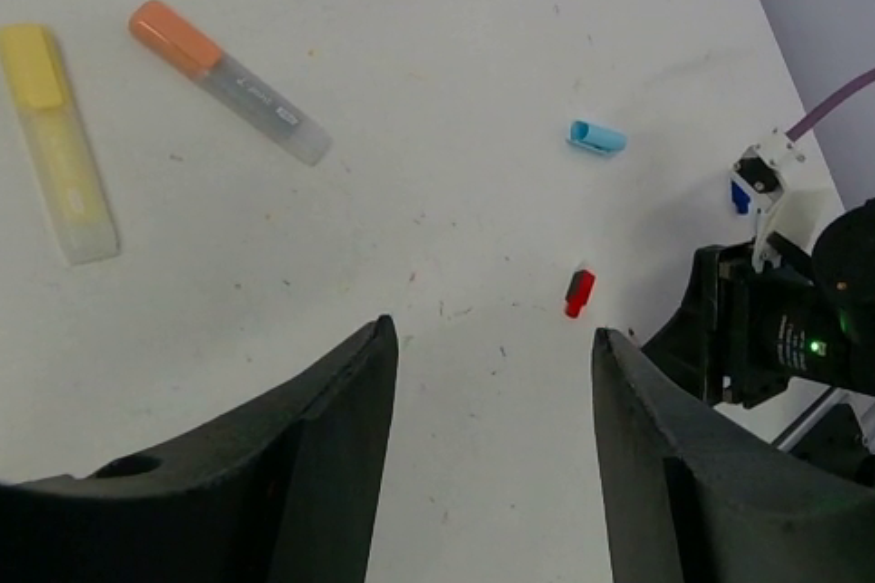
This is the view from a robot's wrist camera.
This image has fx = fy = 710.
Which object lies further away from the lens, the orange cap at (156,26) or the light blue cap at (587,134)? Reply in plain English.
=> For the orange cap at (156,26) versus the light blue cap at (587,134), the deeper object is the light blue cap.
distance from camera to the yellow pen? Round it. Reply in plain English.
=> The picture puts the yellow pen at a depth of 33 cm.
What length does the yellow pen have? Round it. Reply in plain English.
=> Tip to tip, the yellow pen measures about 12 cm.
